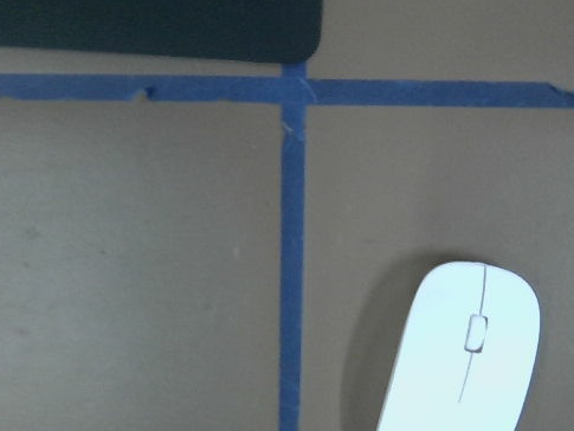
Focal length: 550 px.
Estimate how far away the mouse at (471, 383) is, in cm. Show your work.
Actual size ≈ 5.9 cm
Edges: (395, 363), (525, 398)
Size in the image = √((525 - 395)² + (398 - 363)²) = 135 px
Depth = focal length · actual size / size in the image = 550 · 5.9 / 135 = 24.0 cm
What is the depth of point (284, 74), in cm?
21.6
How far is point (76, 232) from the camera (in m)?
0.232
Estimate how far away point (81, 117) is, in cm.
22.0
